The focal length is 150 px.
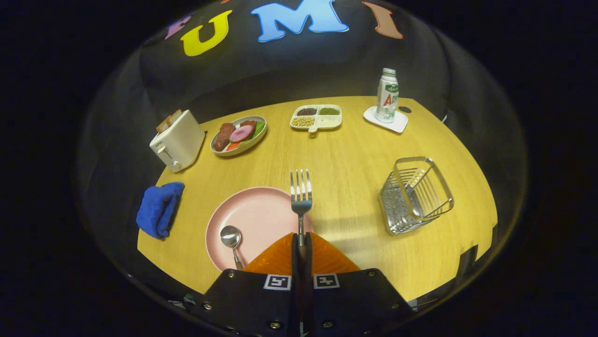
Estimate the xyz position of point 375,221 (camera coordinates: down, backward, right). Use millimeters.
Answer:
(97, -226, 126)

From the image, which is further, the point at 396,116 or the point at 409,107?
the point at 409,107

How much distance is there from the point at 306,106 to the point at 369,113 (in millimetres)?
227

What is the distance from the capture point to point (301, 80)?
48.5cm

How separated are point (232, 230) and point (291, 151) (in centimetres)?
24.9

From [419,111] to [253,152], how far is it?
662 mm

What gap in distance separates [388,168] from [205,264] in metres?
0.457

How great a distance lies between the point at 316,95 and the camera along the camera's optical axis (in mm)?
552

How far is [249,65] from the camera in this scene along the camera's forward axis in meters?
0.397

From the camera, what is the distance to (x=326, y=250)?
0.339 feet

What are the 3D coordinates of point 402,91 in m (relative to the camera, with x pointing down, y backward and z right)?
(-0.411, -0.463, 0.443)

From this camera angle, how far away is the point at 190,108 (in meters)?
0.522

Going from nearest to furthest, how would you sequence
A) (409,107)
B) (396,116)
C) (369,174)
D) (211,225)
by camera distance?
(211,225) < (369,174) < (396,116) < (409,107)

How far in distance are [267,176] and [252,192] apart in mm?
63

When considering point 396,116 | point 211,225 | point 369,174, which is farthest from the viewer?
point 396,116

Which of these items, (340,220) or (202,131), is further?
(202,131)

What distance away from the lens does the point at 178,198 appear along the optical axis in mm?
311

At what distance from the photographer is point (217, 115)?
23.60 inches

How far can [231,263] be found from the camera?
0.195 m

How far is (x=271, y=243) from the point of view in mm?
225

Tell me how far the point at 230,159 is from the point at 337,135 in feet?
1.009

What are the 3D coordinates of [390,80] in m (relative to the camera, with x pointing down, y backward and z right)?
(-0.276, -0.271, 0.229)

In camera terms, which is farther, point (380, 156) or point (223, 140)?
point (223, 140)
